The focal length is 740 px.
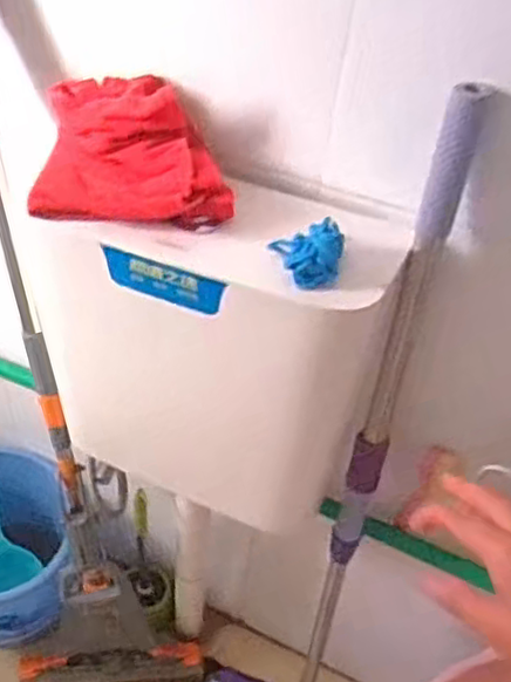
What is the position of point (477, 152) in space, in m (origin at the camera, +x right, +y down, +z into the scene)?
(0.156, -0.128, 0.630)

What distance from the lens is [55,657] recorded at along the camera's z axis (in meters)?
1.24

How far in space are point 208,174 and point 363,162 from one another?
0.13 m

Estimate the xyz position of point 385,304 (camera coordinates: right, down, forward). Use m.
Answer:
(0.102, -0.023, 0.662)

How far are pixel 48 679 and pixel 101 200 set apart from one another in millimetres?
943

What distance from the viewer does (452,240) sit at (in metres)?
0.69

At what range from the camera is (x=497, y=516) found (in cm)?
45.0

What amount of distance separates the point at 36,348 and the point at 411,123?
1.543ft

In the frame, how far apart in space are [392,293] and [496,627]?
317mm

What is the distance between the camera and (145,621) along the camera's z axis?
128.2 centimetres

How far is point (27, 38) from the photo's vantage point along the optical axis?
0.75 m

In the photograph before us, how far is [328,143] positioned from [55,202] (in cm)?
23.7

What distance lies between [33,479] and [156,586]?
0.30m

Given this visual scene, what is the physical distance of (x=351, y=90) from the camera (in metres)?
0.66

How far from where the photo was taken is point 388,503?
0.93 meters

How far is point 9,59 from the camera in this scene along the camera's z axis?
760 mm

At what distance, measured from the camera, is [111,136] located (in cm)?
70.1

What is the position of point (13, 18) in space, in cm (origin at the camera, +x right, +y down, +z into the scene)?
(-23.0, -29.0, 74.4)
